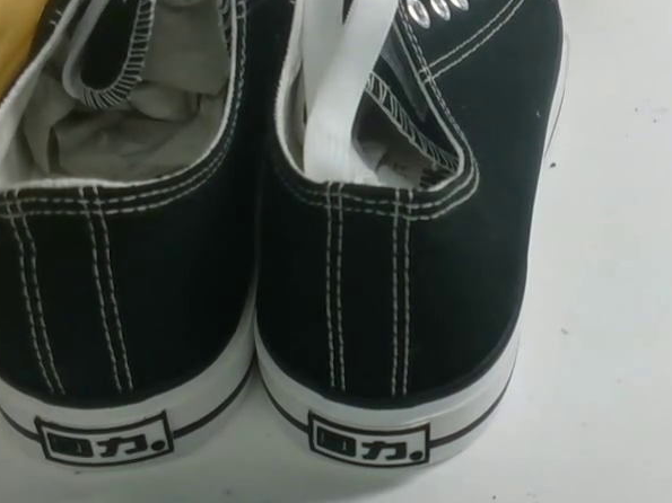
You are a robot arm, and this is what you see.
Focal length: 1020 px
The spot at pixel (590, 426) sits 28.7 cm from the camera.
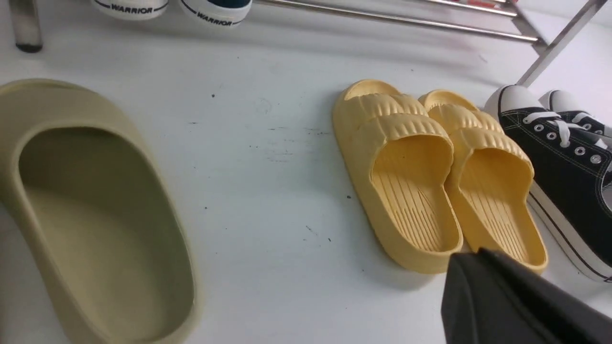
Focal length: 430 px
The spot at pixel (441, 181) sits 44.0 cm from the camera.
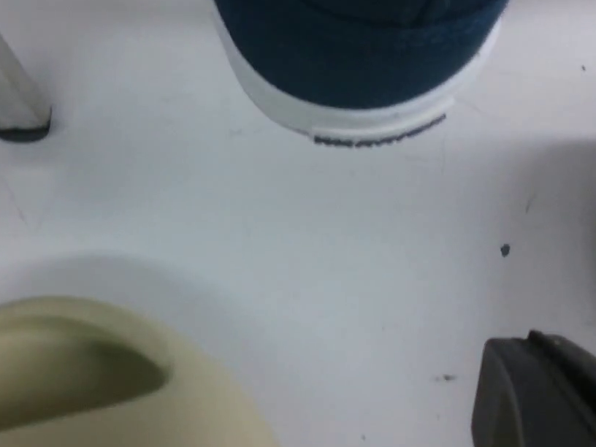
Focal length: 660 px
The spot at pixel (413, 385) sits 22.1 cm from the camera.
